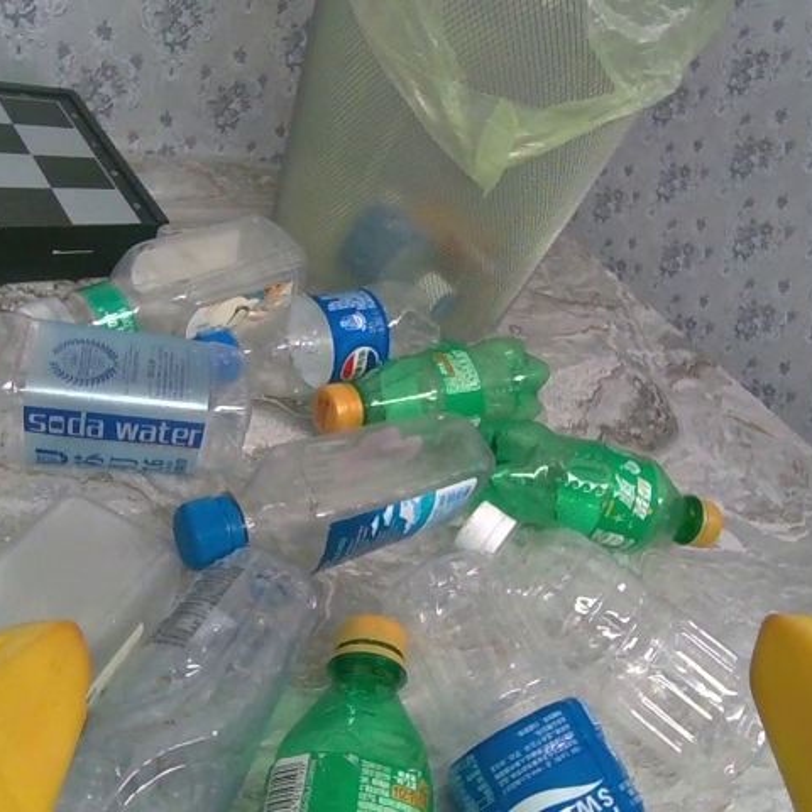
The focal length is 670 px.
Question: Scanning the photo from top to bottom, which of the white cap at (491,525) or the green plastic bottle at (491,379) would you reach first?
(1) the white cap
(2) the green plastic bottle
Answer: (2) the green plastic bottle

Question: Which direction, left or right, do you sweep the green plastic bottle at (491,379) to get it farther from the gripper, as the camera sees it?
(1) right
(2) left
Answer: (1) right

